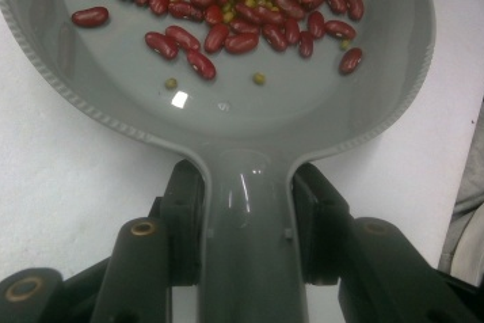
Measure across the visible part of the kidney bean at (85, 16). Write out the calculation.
True size ≈ 1.3 cm
Opposite edges: (72, 16), (107, 16)
Size in pixels = 107 − 72 = 35 px
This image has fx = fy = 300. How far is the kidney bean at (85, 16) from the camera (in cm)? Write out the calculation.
Depth = focal length × true size / size in pixels = 300 × 1.3 / 35 = 11.1 cm
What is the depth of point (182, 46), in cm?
12.1
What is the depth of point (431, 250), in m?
0.135
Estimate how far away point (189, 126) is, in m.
0.107
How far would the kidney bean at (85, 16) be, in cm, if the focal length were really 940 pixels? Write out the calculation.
Depth = focal length × true size / size in pixels = 940 × 1.3 / 35 = 34.9 cm
